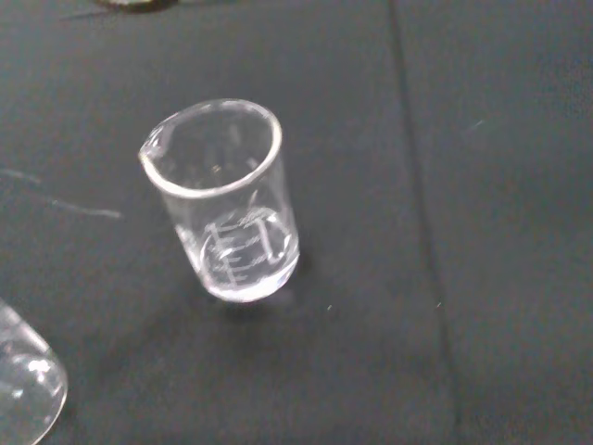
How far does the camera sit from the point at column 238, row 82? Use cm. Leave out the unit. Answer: 46.7
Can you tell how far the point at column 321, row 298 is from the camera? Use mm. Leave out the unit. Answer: 328
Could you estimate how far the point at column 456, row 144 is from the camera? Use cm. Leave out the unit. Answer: 39.3
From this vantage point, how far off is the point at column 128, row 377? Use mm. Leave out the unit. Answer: 312
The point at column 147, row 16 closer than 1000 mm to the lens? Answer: yes
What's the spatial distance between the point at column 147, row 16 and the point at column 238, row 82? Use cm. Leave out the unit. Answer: 15.2
